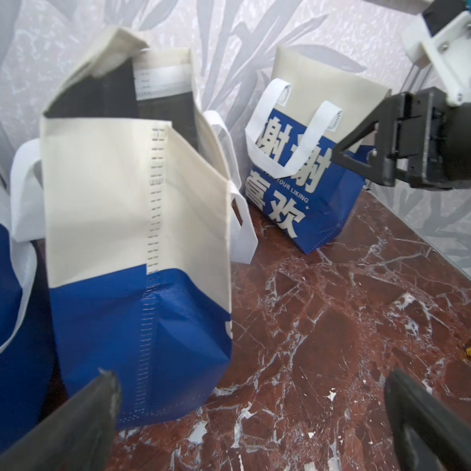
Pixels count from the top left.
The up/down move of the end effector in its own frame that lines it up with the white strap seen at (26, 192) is 4.6cm up.
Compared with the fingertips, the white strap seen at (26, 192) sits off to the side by 11.2cm to the left.
